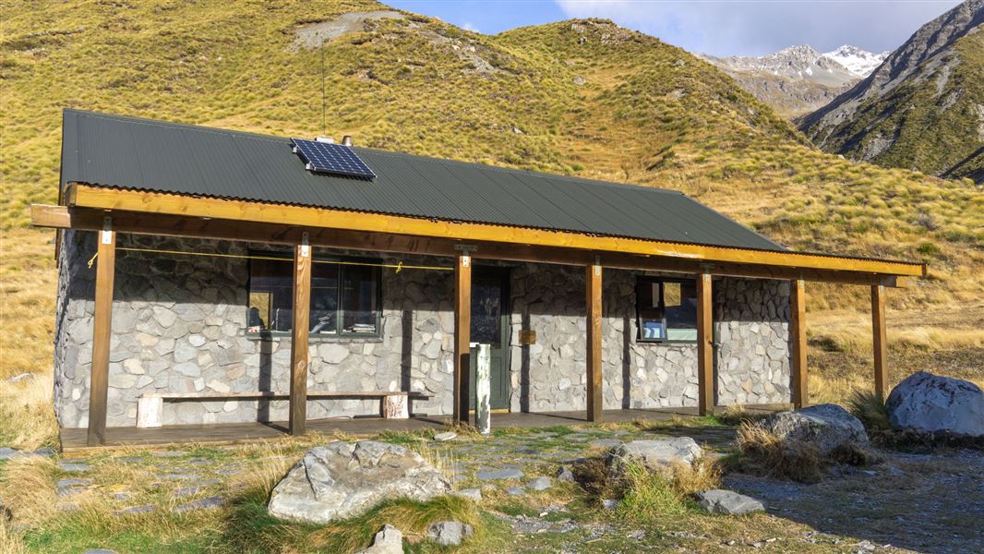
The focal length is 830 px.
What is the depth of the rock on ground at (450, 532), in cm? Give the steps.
Edges: (427, 533), (472, 533)
Physical size ≈ 26.8 cm
Size in the image = 472 - 427 = 45 px
Depth = focal length · physical size / size in the image = 830 · 26.8 / 45 = 494.3 cm
